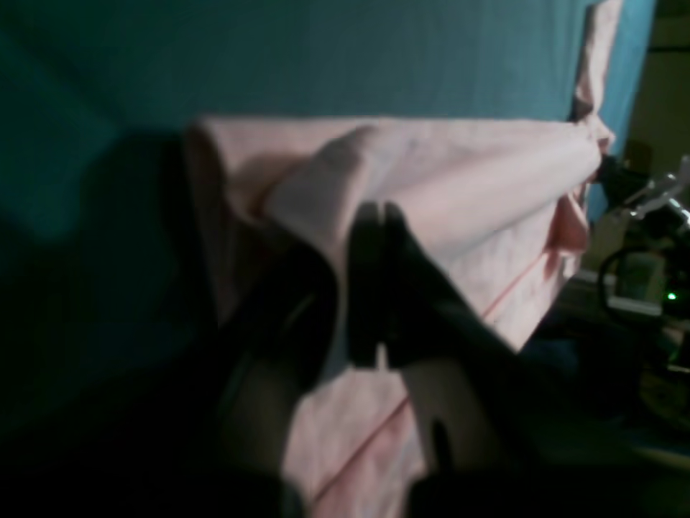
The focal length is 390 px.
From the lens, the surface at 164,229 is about 0.099 metres away.
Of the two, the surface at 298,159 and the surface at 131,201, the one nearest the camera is the surface at 131,201.
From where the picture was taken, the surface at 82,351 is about 0.091 metres away.
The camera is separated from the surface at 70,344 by 0.088 metres.
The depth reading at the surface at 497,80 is 0.241 metres.
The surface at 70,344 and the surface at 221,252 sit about 0.039 metres from each other.
